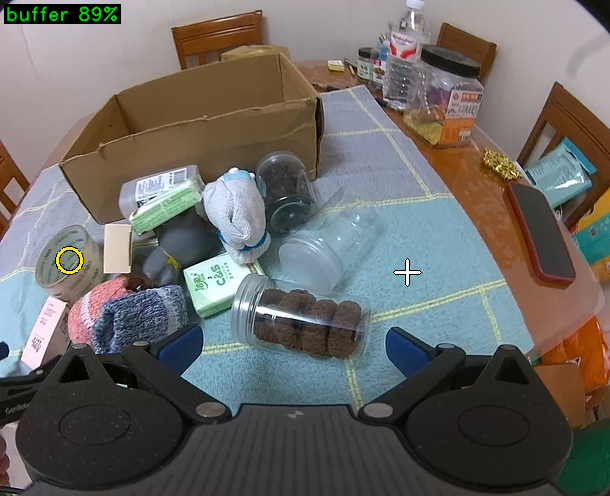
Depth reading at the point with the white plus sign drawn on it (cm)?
about 24.5cm
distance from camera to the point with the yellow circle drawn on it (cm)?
about 26.5cm
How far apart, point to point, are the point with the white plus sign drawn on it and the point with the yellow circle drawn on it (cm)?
about 37.7cm
